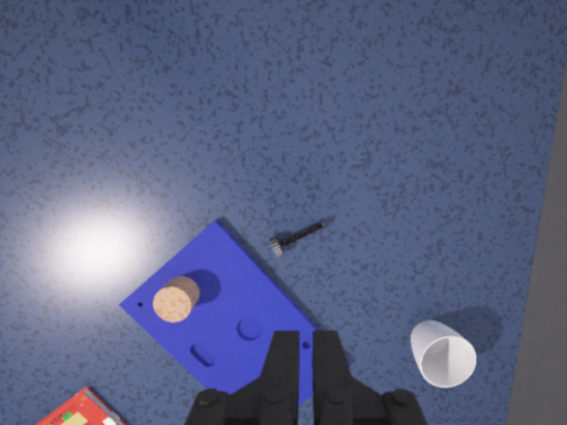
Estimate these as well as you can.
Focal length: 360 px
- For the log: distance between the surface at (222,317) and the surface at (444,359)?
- 227 millimetres
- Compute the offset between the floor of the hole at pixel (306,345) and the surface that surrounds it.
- 6 millimetres
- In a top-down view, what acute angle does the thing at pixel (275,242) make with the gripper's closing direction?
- 25 degrees
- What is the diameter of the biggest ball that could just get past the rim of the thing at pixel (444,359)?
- 50 millimetres
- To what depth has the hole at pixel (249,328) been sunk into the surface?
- 4 millimetres
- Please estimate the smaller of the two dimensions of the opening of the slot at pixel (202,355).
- 14 millimetres
